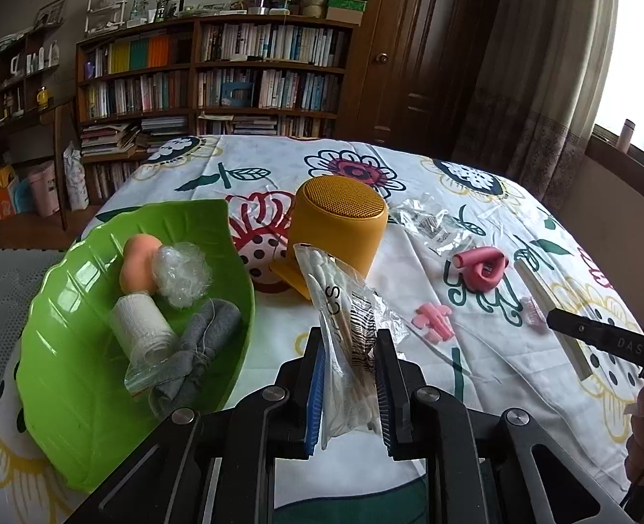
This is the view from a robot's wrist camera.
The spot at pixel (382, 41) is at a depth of 134.6 centimetres.
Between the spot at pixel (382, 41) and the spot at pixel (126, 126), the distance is 155.5 centimetres.
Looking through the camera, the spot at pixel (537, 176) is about 111.7 centimetres away.
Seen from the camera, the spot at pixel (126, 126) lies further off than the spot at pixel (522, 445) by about 127.4 centimetres.
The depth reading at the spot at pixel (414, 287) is 26.9 centimetres.
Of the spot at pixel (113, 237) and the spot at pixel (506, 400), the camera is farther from the spot at pixel (113, 237).
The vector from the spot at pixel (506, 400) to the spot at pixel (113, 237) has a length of 35.7 centimetres.
